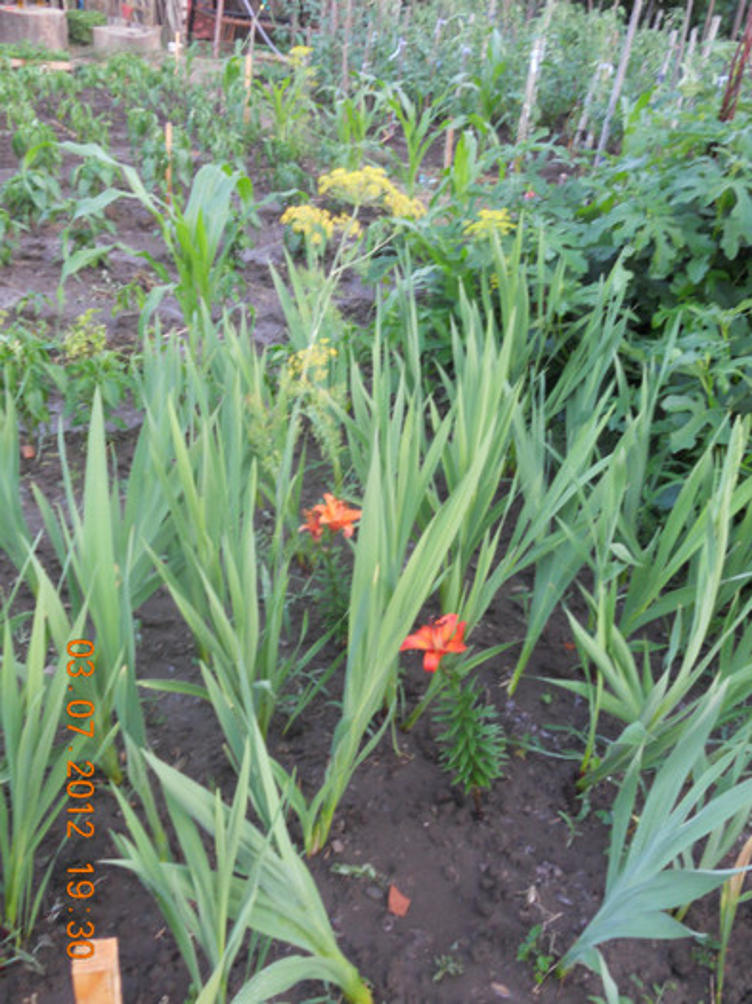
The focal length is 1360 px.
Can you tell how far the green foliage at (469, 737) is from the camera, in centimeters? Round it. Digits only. 248
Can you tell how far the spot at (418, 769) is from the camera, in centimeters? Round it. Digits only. 263
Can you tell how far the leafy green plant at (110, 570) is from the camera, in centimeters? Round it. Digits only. 232
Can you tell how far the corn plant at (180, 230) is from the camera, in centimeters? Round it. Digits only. 347
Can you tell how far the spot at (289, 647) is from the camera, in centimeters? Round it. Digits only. 285
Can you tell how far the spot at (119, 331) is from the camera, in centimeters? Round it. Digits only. 422
